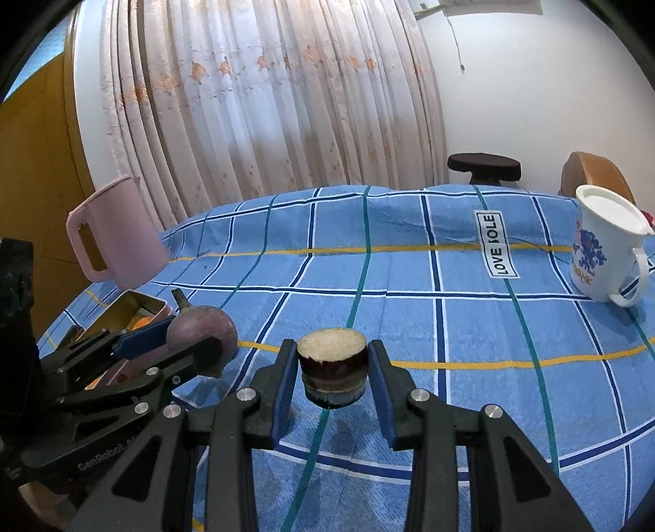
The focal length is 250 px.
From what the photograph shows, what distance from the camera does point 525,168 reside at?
5.070 ft

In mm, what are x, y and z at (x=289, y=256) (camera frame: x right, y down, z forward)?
(-55, -34, 334)

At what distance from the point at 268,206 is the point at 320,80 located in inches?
46.61

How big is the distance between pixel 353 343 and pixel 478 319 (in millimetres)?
130

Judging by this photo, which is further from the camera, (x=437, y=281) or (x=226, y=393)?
(x=437, y=281)

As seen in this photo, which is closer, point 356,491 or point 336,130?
point 356,491

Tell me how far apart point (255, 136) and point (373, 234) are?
3.555ft

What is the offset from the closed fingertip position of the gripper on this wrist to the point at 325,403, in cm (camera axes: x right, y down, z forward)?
(-0.3, 2.3, -1.5)

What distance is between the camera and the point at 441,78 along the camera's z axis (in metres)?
1.56

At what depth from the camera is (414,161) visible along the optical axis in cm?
176.7

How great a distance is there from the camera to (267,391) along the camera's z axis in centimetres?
8.1

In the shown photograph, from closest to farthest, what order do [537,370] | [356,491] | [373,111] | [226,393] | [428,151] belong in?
[356,491] → [537,370] → [226,393] → [373,111] → [428,151]

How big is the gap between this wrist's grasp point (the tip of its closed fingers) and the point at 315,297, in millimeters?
128

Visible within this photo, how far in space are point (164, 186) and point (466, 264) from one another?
1.09 meters

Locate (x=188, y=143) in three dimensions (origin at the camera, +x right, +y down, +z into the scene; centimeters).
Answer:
(-59.9, -58.6, 82.3)

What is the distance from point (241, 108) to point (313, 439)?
1280 millimetres

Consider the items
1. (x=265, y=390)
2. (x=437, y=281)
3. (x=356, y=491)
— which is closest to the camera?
(x=265, y=390)

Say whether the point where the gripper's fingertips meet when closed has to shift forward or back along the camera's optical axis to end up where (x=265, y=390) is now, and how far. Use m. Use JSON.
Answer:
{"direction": "back", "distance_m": 0.048}

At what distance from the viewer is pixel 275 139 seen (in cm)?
108.8

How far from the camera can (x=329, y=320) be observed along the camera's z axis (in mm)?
222

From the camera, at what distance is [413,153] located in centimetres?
172.7

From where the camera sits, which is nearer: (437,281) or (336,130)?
(437,281)

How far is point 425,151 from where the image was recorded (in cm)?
180.1

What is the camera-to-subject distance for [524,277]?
20.6cm

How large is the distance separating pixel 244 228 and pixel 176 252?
0.664 feet

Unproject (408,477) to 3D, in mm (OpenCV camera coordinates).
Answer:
(43, 107, 102)

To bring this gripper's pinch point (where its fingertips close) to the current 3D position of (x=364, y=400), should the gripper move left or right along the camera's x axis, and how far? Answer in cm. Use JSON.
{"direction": "right", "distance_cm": 2.2}
